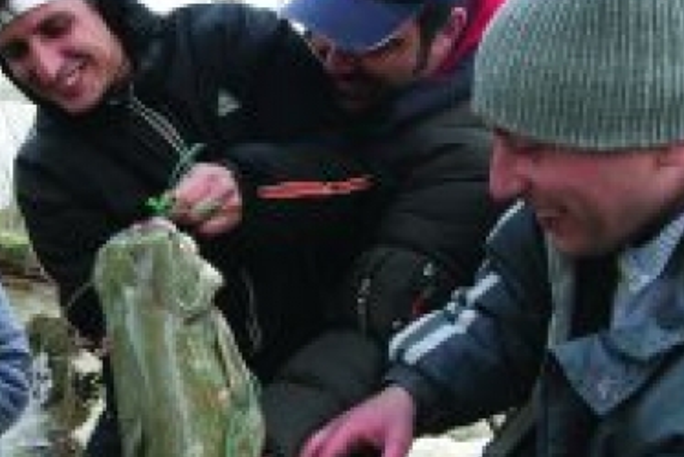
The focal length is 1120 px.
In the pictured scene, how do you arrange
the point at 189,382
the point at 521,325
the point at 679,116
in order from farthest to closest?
the point at 521,325, the point at 189,382, the point at 679,116

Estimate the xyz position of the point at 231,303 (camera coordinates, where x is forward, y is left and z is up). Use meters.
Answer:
(2.61, 0.26, -0.18)

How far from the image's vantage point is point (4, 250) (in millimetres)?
10265

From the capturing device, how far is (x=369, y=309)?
96.7 inches

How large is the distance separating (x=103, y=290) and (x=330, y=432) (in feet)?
1.99

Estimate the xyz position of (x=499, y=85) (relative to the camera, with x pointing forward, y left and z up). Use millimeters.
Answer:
(1681, -230, 210)

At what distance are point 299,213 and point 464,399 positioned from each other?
1.72 feet

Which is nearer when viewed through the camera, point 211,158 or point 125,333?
point 125,333

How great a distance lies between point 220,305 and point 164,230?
0.67 metres

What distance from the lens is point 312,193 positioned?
2429 mm

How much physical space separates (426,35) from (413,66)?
0.08 metres

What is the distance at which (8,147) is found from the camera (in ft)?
32.2

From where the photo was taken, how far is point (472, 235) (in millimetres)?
2516

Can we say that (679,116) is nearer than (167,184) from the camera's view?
Yes

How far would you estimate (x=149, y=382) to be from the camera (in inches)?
76.4

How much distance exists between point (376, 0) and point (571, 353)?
3.36 feet

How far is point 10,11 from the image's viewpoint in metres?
2.38

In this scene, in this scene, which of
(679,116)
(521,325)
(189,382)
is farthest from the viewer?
(521,325)

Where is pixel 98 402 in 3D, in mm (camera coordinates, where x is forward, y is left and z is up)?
(7230, 1597, -1140)

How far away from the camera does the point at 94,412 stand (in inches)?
275

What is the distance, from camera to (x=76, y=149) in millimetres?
2595

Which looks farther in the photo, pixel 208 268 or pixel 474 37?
pixel 474 37

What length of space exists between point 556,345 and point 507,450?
1.99ft
